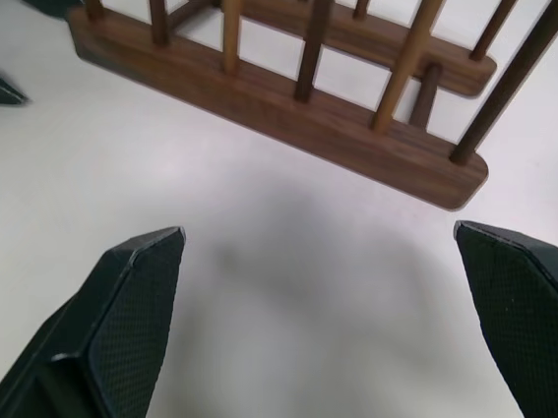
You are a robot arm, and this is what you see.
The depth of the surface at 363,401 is 115 mm.
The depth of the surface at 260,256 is 143 mm.
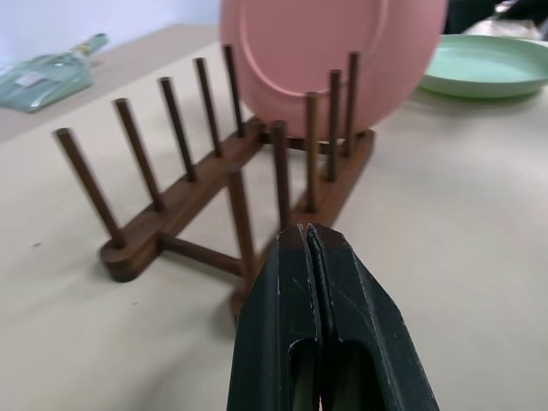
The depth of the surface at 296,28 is 267 mm.
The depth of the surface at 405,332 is 63 mm.
